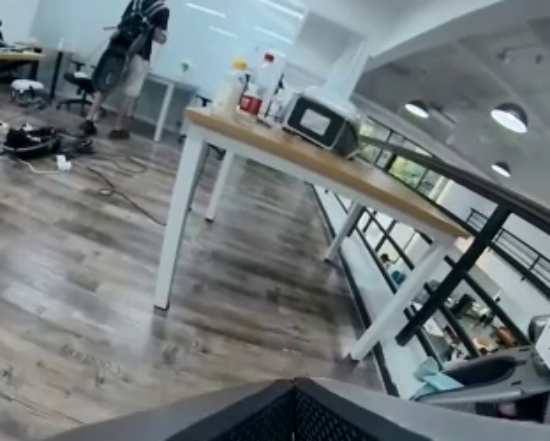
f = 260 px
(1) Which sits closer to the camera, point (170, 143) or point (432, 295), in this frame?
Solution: Depth-wise, of point (170, 143) and point (432, 295), the nearer is point (432, 295).
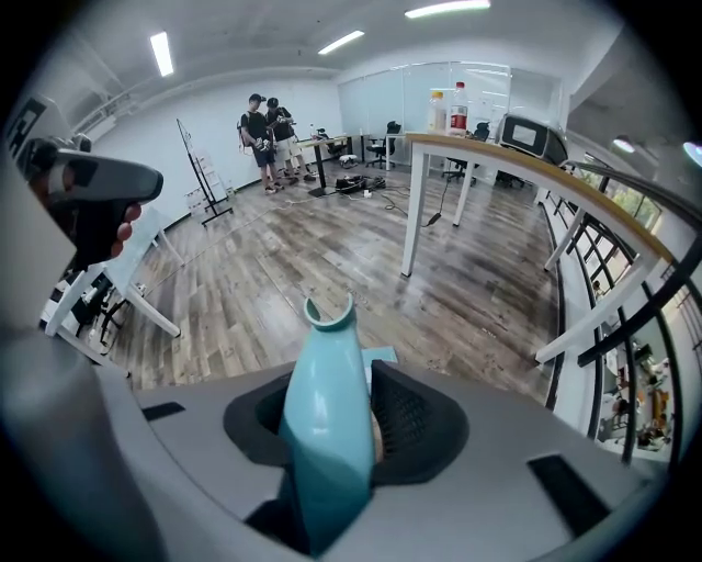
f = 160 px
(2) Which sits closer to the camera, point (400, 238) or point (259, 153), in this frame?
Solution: Depth-wise, of point (400, 238) and point (259, 153), the nearer is point (400, 238).
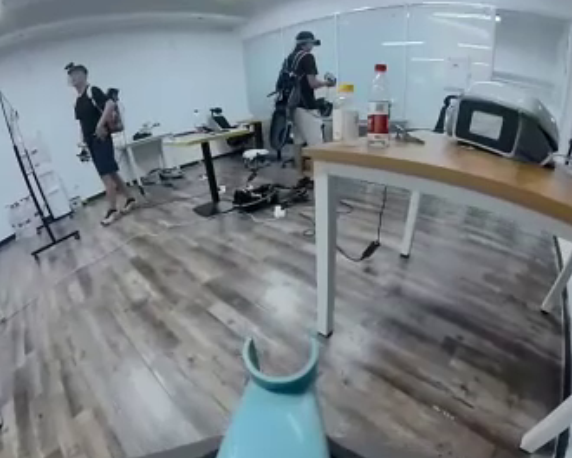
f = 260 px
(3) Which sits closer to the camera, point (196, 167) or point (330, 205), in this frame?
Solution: Depth-wise, of point (196, 167) and point (330, 205), the nearer is point (330, 205).
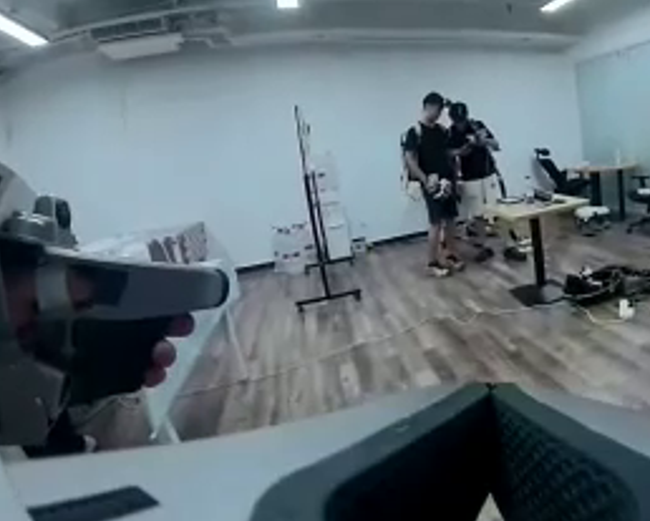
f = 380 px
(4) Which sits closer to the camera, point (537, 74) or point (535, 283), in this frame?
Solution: Depth-wise, of point (537, 74) and point (535, 283), the nearer is point (535, 283).
